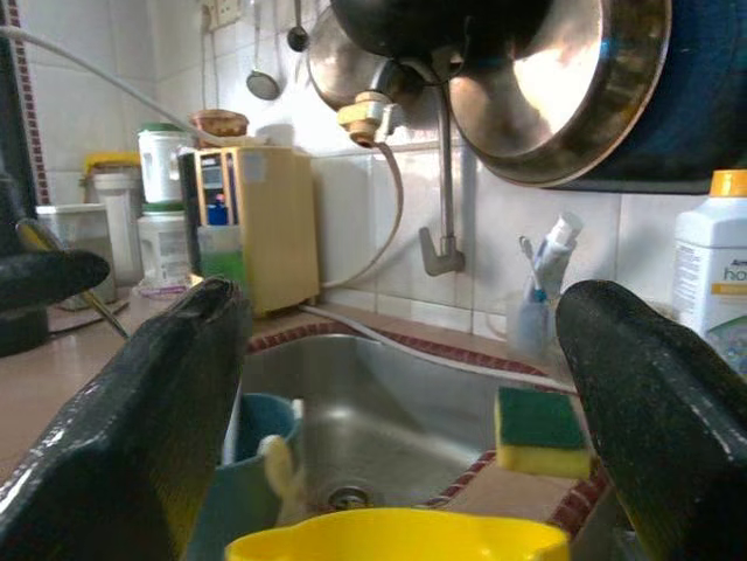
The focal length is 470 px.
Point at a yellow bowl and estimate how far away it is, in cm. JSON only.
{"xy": [397, 538], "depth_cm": 23.7}
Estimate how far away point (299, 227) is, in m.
0.825
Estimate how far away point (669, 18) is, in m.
0.423
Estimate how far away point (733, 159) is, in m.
0.437
